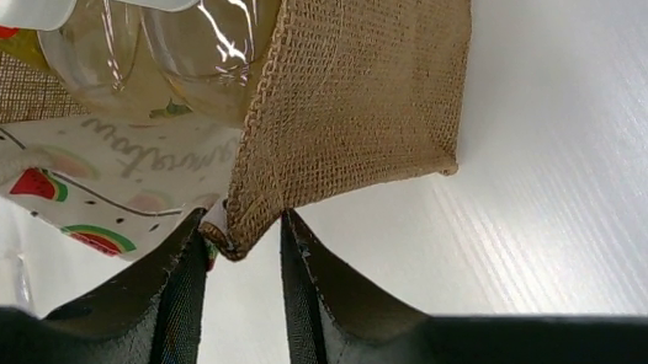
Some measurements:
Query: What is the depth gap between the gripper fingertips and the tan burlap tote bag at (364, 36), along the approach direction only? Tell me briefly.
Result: Around 4 centimetres forward.
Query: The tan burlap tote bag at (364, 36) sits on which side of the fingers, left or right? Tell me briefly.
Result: From what I can see, right.
